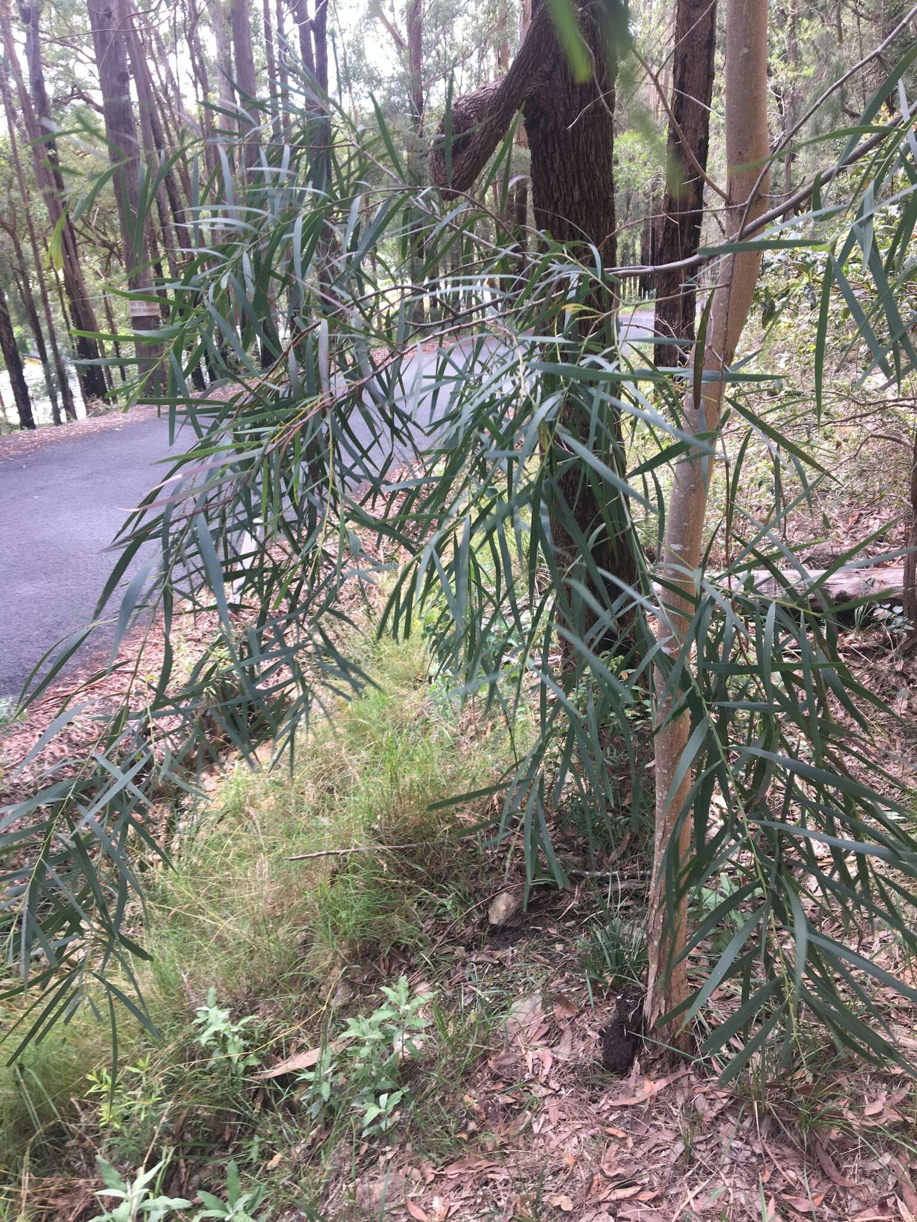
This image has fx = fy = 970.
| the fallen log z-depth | 468 cm |
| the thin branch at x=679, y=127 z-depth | 219 cm |
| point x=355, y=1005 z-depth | 336 cm |
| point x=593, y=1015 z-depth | 309 cm |
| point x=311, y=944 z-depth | 359 cm |
